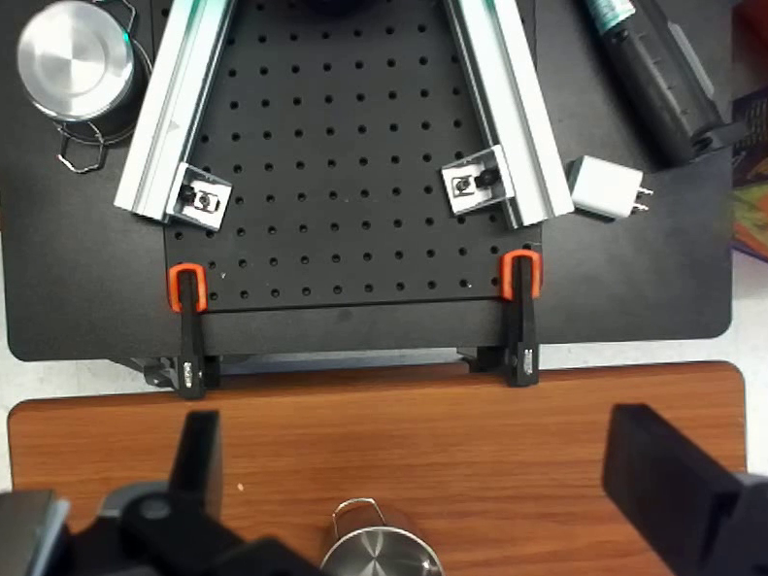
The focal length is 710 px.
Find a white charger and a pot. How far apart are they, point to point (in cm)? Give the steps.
White charger: at (606, 186), depth ≈ 56.4 cm
Pot: at (378, 561), depth ≈ 57.3 cm
Gap across the image ≈ 34.9 cm
Depth gap = 57.3 − 56.4 = 0.9 cm
Total distance = √(gap across the image² + depth gap²) = √(34.9² + 0.9²) = 34.9 cm
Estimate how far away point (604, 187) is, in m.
0.564
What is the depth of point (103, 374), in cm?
143.1
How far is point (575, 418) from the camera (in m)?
0.579
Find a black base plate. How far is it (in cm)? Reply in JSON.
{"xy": [342, 193], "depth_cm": 58.0}
